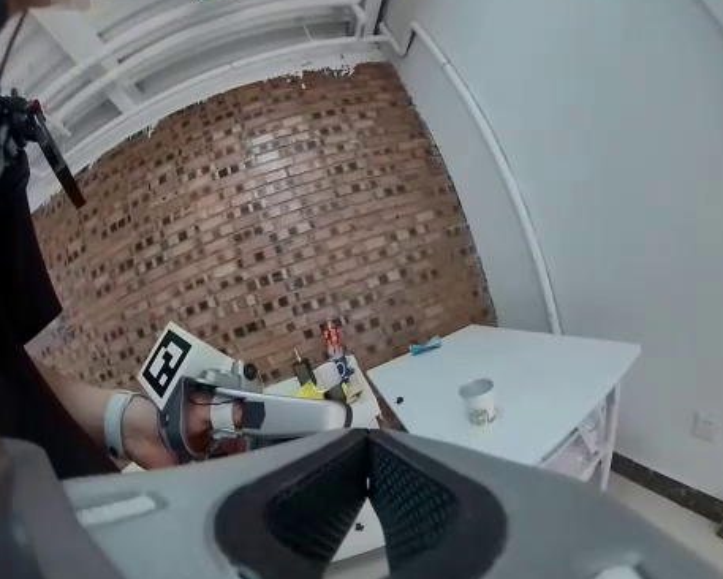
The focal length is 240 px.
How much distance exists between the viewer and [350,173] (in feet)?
3.88

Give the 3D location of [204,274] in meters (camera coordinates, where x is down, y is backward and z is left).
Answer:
(-0.080, -1.041, 0.748)

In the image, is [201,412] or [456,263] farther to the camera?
[456,263]

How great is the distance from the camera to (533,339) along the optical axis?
2.346ft

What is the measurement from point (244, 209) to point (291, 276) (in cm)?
40.9

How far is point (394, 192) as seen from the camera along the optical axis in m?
1.21

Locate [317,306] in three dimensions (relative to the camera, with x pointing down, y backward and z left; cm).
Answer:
(7.7, -111.7, 20.9)

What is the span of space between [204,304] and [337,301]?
0.64m

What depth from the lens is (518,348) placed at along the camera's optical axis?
706 millimetres

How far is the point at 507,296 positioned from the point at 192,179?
1743mm

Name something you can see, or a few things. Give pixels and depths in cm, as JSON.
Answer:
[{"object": "cup", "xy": [478, 402], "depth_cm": 41.6}]

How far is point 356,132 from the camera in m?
1.21

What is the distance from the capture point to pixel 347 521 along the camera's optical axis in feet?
0.26

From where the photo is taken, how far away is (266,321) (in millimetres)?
1075

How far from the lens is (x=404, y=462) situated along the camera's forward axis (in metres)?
0.07

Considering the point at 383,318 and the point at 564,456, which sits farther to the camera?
the point at 383,318

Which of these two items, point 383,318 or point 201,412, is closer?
point 201,412

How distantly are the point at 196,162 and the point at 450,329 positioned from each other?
1615 millimetres
